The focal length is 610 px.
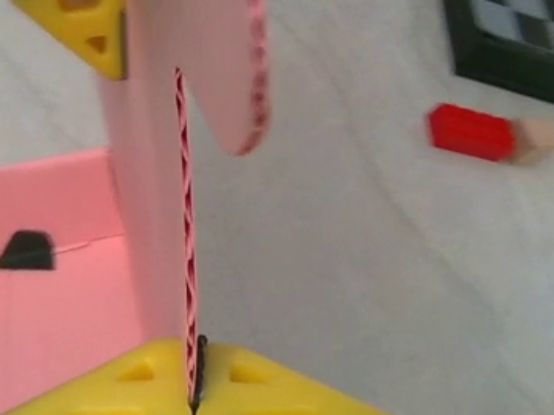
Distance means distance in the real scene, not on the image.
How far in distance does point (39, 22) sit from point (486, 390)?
1.254ft

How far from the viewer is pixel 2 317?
0.231 meters

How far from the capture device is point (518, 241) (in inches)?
19.54

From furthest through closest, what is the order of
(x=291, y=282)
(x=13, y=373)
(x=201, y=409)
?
(x=291, y=282), (x=13, y=373), (x=201, y=409)

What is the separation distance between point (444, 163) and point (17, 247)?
350mm

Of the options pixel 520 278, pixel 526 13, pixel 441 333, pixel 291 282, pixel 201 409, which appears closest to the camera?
pixel 201 409

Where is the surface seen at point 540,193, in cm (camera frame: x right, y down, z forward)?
(21.1, -1.3, 53.0)

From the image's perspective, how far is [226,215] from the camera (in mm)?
398

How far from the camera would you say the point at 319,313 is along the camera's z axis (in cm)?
39.6

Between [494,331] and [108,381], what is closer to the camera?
[108,381]

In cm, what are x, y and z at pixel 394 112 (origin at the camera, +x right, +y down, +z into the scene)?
(9.3, -7.7, 50.4)

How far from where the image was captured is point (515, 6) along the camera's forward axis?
57.0 cm

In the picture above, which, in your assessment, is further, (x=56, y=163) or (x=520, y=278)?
(x=520, y=278)

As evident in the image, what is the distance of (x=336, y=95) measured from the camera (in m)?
0.487

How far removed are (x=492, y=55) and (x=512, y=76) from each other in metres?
0.035

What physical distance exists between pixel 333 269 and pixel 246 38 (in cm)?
36.1

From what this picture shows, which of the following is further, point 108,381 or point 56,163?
point 56,163

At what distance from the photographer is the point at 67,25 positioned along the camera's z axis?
129 mm

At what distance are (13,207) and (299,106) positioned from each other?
266 millimetres

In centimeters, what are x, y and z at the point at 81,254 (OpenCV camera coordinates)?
(-8.4, 2.0, 25.8)

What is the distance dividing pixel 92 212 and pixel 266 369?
0.191 metres

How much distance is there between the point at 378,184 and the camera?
0.464 m

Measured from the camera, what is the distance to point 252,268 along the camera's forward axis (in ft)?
1.279
